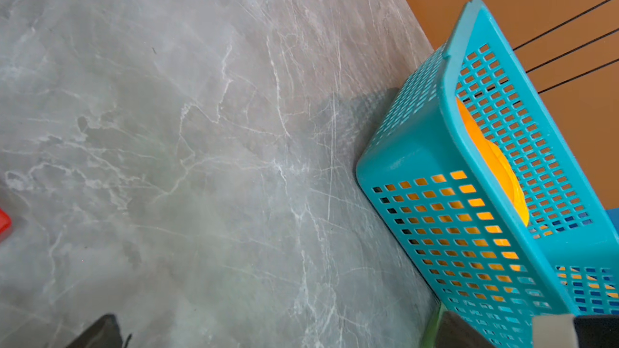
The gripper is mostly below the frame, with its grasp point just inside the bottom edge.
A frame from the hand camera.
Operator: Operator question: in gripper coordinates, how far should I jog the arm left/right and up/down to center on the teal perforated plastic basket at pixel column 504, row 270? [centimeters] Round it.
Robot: Right 15 centimetres, down 8 centimetres
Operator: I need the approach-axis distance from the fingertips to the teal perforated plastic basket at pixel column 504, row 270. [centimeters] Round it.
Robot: 10 centimetres
